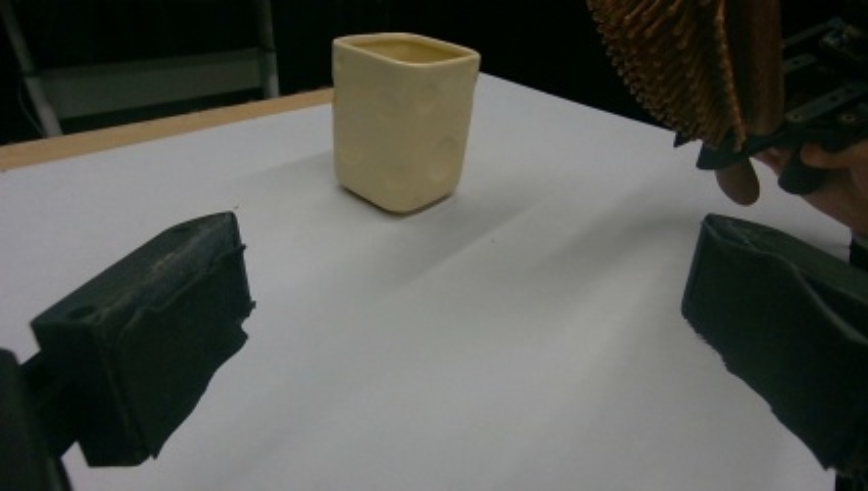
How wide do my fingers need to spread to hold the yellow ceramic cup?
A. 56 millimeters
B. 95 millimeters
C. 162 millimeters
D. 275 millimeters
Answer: B.
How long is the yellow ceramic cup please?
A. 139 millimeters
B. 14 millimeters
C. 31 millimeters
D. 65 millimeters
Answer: A.
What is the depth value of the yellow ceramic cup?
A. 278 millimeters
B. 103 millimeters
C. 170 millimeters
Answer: A.
